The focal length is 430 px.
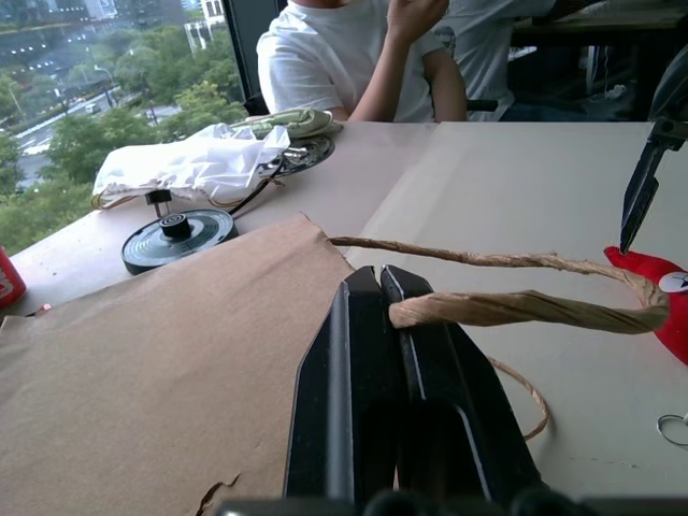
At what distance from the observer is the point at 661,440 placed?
0.727ft

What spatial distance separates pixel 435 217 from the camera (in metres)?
0.45

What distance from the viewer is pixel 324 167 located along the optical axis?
63.2 cm

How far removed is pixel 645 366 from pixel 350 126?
2.136ft

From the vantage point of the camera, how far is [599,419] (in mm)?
234

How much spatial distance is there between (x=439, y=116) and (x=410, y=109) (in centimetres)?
6.6

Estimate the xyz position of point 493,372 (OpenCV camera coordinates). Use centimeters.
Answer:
(2.3, 1.7, 6.5)

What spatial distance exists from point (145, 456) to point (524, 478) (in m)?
0.23

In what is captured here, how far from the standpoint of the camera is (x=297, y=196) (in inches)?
21.75

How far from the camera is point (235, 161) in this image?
577 mm

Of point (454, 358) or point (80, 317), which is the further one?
point (80, 317)

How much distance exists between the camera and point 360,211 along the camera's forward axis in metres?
0.49

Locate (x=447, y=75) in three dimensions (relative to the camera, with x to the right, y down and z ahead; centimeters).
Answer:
(22.1, -39.7, 90.5)

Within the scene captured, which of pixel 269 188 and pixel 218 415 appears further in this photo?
pixel 269 188

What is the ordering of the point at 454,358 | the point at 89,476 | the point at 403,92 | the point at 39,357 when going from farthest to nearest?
the point at 403,92
the point at 39,357
the point at 89,476
the point at 454,358

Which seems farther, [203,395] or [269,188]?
[269,188]

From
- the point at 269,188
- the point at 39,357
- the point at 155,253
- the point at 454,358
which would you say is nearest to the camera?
the point at 454,358

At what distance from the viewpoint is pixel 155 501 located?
20.9 centimetres

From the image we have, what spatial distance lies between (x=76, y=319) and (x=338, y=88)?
2.295ft

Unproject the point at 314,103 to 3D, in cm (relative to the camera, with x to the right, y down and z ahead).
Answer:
(-6.1, -31.9, 85.9)

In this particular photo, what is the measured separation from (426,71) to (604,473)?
0.88 m

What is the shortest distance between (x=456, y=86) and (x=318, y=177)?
48.7 centimetres

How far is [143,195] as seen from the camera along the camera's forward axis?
1.977 ft
